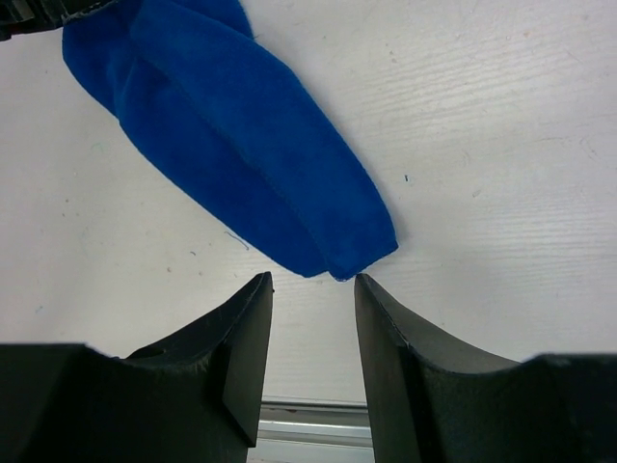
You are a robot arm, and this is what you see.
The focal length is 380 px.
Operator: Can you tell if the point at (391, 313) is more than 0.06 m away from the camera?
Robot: yes
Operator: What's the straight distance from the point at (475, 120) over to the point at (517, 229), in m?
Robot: Approximately 0.070 m.
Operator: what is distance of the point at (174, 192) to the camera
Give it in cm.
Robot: 30.5 cm from the camera.
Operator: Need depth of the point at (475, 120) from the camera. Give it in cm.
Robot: The camera is 22.4 cm from the point at (475, 120).
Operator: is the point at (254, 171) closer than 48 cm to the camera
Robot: yes
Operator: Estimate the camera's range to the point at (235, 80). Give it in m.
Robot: About 0.248 m.
